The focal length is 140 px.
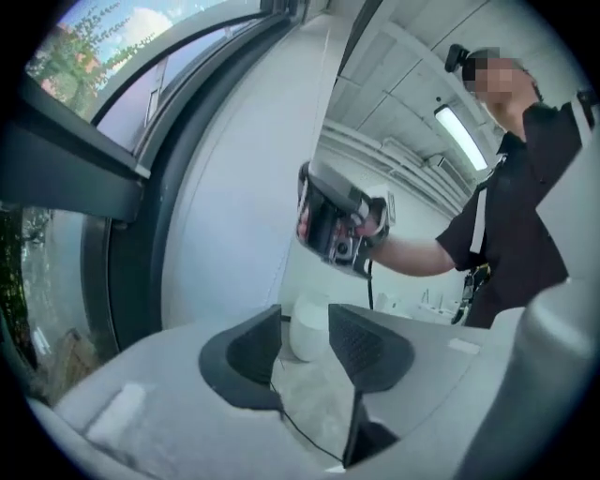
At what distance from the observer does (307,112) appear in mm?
247

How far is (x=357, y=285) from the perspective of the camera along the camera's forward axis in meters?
1.777

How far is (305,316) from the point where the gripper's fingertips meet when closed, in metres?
1.189

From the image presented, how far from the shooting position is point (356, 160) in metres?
1.817

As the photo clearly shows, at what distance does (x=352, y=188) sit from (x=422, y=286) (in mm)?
3172

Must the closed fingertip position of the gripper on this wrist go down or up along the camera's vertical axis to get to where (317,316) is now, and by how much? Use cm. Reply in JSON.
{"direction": "down", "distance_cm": 64.0}

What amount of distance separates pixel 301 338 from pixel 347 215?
118.0 cm

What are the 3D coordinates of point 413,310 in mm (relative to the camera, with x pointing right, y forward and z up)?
(2195, 2093, -1394)

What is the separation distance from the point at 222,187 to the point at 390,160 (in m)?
2.184

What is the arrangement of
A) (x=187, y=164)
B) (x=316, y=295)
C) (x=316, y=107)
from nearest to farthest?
(x=187, y=164), (x=316, y=107), (x=316, y=295)

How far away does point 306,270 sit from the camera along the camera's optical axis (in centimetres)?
168.9

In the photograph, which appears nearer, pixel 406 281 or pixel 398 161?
pixel 398 161

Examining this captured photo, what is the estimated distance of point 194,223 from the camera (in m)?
0.218

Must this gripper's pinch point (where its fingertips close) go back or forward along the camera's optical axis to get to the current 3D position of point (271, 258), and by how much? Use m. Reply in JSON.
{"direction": "forward", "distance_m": 0.128}

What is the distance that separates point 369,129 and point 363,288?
7.135 ft

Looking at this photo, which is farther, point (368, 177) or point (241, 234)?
point (368, 177)

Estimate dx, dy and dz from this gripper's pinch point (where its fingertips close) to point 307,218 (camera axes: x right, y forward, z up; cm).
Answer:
(0.4, 8.3, 8.0)

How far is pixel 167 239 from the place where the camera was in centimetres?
20.2

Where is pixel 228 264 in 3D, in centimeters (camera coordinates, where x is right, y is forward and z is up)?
(-12.2, 22.6, -4.6)

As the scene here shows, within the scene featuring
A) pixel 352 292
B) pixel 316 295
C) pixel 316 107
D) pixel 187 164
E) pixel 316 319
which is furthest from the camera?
pixel 352 292

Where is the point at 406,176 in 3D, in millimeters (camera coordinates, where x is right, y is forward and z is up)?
(1612, 1732, 924)

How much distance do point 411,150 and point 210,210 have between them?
251.6 centimetres

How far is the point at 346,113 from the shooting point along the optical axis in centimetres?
139.7

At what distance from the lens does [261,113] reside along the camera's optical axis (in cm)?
23.3

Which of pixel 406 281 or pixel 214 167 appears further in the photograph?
pixel 406 281

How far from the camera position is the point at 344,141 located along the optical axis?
150.8 centimetres

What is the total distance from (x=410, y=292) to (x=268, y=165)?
2.965 meters
